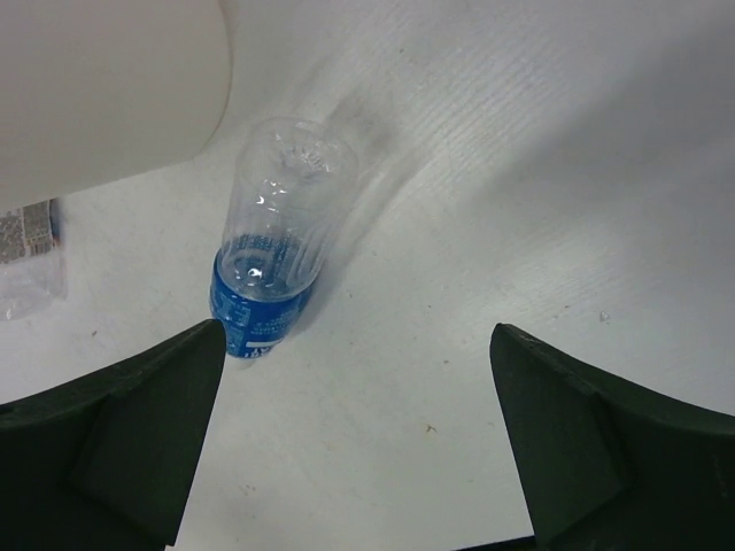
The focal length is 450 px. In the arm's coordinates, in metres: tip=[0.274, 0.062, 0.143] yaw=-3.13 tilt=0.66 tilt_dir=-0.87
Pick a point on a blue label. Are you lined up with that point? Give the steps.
Blue label: pixel (256, 326)
Where the gripper would land if it went straight down: (463, 227)
Error right in the image ≈ -0.114 m
Error up in the image ≈ -0.066 m
Image right, in the arm's axes = (cos(yaw), sin(yaw)) = (cos(-3.13), sin(-3.13)) = (-1.000, -0.012)
Image up, in the arm's axes = (-sin(yaw), cos(yaw)) = (0.012, -1.000)
Move = error right · image right + error up · image up = -0.114 · (-1.000, -0.012) + (-0.066) · (0.012, -1.000) = (0.113, 0.067) m
Goal = tip + move = (0.274, 0.062) + (0.113, 0.067) = (0.387, 0.129) m
Distance to move = √(0.113² + 0.067²) = 0.131 m
Lined up (within 0.02 m)? 0.131 ≥ 0.02, so no
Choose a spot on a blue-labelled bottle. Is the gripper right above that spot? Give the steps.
Blue-labelled bottle: pixel (294, 188)
Where the gripper would land if it went straight down: (463, 227)
Error right in the image ≈ -0.110 m
Error up in the image ≈ 0.014 m
Image right, in the arm's axes = (cos(yaw), sin(yaw)) = (cos(-3.13), sin(-3.13)) = (-1.000, -0.012)
Image up, in the arm's axes = (-sin(yaw), cos(yaw)) = (0.012, -1.000)
Move = error right · image right + error up · image up = -0.110 · (-1.000, -0.012) + 0.014 · (0.012, -1.000) = (0.110, -0.013) m
Goal = tip + move = (0.274, 0.062) + (0.110, -0.013) = (0.384, 0.049) m
Distance to move = √(0.110² + (-0.013)²) = 0.111 m
Lined up (within 0.02 m)? 0.111 ≥ 0.02, so no
